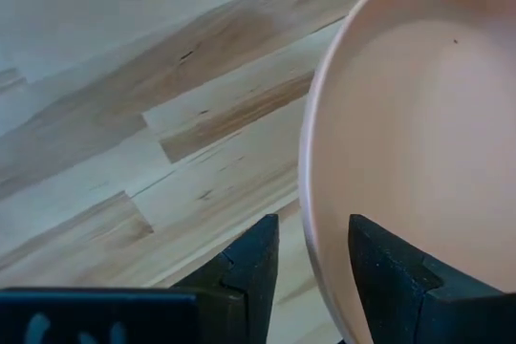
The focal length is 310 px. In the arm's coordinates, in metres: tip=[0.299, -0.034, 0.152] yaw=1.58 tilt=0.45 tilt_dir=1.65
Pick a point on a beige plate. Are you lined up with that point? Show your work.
Beige plate: pixel (447, 142)
Going straight down, the gripper lands at: (214, 140)
Error right in the picture ≈ 0.087 m
Error up in the picture ≈ 0.019 m
Picture right, in the arm's axes = (cos(yaw), sin(yaw)) = (cos(1.58), sin(1.58)) = (-0.009, 1.000)
Picture up, in the arm's axes = (-sin(yaw), cos(yaw)) = (-1.000, -0.009)
Move = error right × picture right + error up × picture up = 0.087 × (-0.009, 1.000) + 0.019 × (-1.000, -0.009) = (-0.020, 0.087) m
Target = tip + move = (0.299, -0.034) + (-0.020, 0.087) = (0.279, 0.053) m
Length of the move = √((-0.020)² + 0.087²) = 0.089 m
Lined up (within 0.02 m)? 0.089 ≥ 0.02, so no
